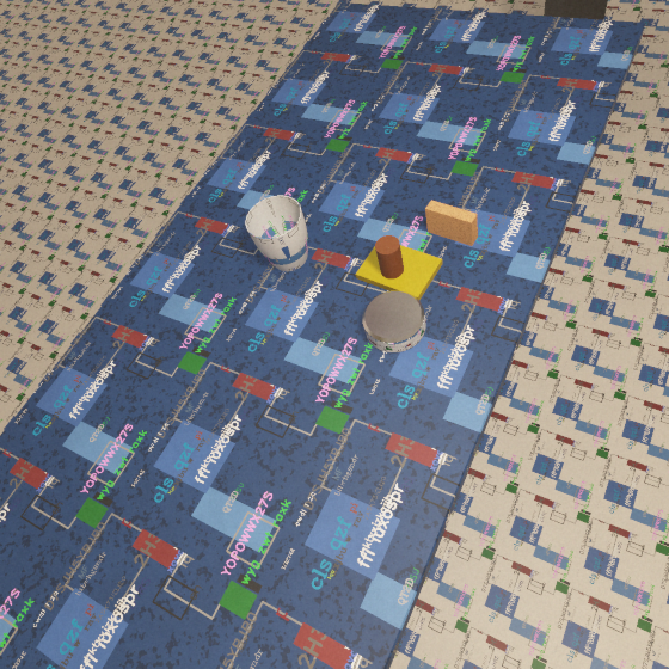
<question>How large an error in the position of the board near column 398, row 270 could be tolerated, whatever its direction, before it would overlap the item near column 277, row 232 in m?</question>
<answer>0.087 m.</answer>
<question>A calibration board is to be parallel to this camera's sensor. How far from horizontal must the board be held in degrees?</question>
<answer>34 degrees.</answer>
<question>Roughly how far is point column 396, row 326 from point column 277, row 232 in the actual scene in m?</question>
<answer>0.274 m.</answer>
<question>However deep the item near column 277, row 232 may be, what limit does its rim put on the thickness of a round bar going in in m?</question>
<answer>0.083 m.</answer>
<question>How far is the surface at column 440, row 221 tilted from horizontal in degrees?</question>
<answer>90 degrees.</answer>
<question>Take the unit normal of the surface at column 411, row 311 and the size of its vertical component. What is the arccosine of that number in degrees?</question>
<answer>0 degrees.</answer>
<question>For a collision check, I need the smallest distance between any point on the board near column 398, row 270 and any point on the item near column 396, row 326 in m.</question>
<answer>0.010 m.</answer>
